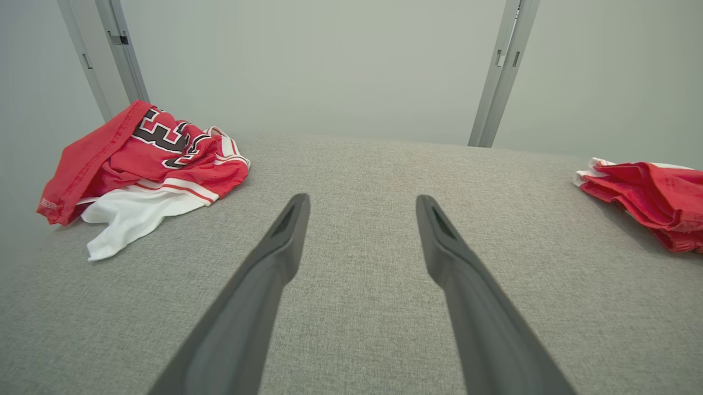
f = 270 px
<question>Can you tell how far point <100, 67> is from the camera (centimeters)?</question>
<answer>67.0 centimeters</answer>
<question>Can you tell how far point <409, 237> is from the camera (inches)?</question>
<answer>10.3 inches</answer>
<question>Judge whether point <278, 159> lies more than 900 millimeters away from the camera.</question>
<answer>nope</answer>
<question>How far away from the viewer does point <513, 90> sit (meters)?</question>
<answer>0.689 meters</answer>
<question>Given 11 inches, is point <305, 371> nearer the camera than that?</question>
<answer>yep</answer>
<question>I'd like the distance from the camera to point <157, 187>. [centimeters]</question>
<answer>30.3 centimeters</answer>
